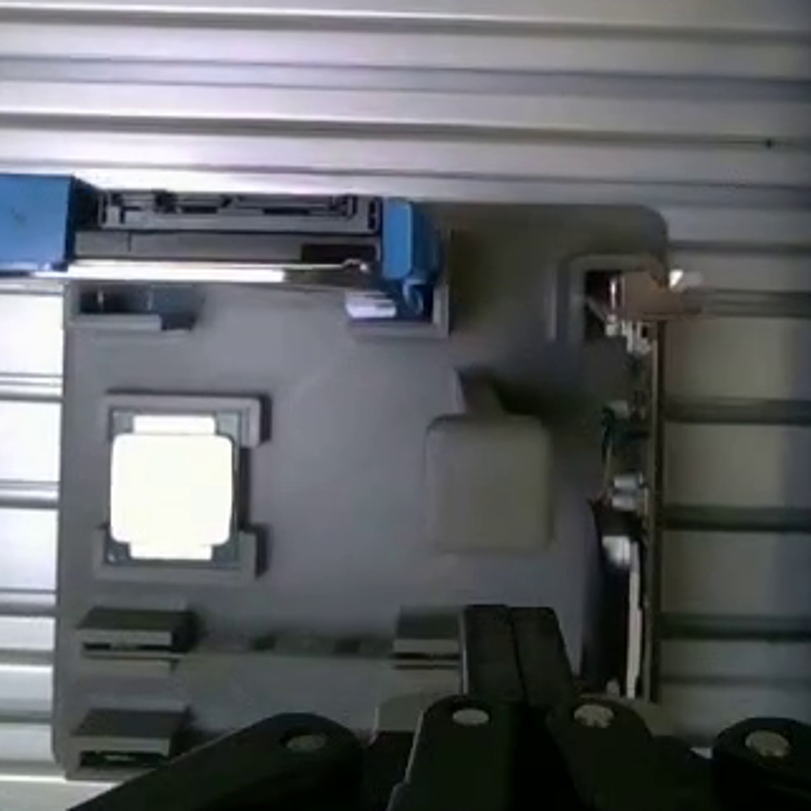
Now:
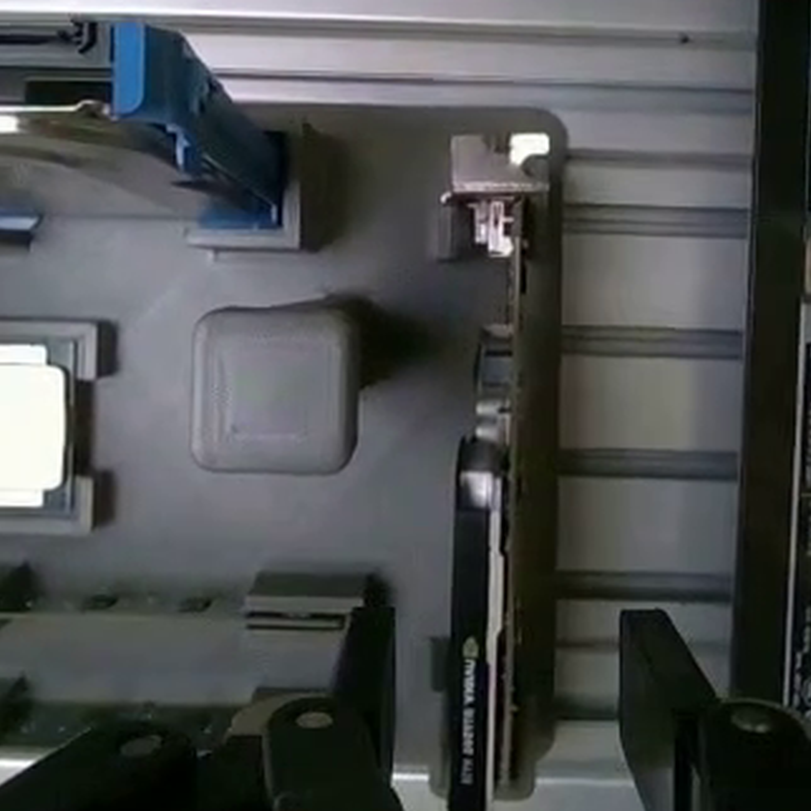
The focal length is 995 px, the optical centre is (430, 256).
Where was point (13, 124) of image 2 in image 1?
[282, 275]
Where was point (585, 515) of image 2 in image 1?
[685, 564]
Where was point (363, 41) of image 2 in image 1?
[487, 145]
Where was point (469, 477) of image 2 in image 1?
[609, 541]
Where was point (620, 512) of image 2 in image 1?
[715, 561]
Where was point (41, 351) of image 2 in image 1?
[210, 422]
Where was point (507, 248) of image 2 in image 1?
[645, 348]
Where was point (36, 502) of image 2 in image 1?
[206, 555]
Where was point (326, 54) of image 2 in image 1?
[453, 156]
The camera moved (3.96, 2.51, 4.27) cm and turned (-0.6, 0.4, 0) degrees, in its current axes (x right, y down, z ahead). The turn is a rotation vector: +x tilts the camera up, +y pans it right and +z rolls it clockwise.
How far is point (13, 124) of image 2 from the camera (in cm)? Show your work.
Match in image 1: (282, 275)
Lens distortion: small
With the camera's turn undone = (282, 275) rotated by (0.6, -0.4, 0) degrees = (275, 265)
Disparity in x = 275 - 13 = 262 px
Pixels from centre = 275 - 430 = -155 px
Depth = (focal length * move right - pixels from centre * move ahead) / disparity = (995 * 3.96 - (-155) * 4.27) / 262 = (3940.2 - (-661.85)) / 262 = 4602.05 / 262 = 17.6 cm
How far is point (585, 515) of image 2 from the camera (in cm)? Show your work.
Match in image 1: (685, 564)
Lens distortion: small
With the camera's turn undone = (685, 564) rotated by (0.6, -0.4, 0) degrees = (677, 552)
Disparity in x = 677 - 585 = 92 px
Pixels from centre = 677 - 430 = 247 px
Depth = (focal length * move right - pixels from centre * move ahead) / disparity = (995 * 3.96 - 247 * 4.27) / 92 = (3940.2 - 1054.69) / 92 = 2885.51 / 92 = 31.4 cm
